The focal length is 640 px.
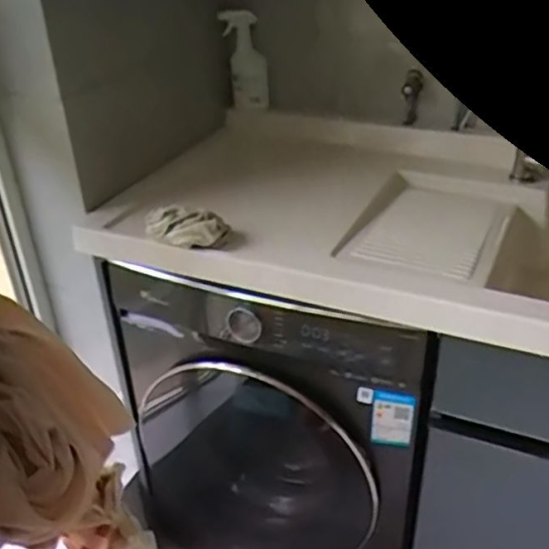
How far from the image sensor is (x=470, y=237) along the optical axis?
1114 mm

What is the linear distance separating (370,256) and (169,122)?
56.3 centimetres

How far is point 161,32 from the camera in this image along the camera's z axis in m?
1.266

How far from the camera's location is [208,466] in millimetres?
1461

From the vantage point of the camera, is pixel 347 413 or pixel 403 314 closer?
pixel 403 314

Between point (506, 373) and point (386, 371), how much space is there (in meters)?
0.179

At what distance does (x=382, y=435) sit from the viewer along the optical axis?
1.044 m

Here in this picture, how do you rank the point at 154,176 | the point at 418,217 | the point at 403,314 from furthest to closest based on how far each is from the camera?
the point at 154,176 > the point at 418,217 > the point at 403,314

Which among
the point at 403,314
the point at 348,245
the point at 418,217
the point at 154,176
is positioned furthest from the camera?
the point at 154,176

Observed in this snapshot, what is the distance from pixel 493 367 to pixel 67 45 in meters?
0.833

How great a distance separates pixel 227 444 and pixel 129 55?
0.848m

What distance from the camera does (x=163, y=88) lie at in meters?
1.304

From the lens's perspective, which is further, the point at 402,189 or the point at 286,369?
the point at 402,189

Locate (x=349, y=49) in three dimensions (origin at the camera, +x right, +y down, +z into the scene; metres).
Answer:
(0.186, -0.559, 1.598)

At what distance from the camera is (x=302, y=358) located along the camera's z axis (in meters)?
1.039

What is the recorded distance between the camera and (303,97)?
1.534 m

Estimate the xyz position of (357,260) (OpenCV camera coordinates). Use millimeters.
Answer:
(131, -22, 1009)

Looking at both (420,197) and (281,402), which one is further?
(281,402)

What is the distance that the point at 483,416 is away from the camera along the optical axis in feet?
3.256

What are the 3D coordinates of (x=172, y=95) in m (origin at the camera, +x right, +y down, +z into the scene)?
(-0.209, -0.368, 1.330)

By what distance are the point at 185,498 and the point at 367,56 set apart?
1.174 metres

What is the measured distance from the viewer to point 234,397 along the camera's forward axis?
4.727 ft

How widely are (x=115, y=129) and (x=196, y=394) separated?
0.634 m
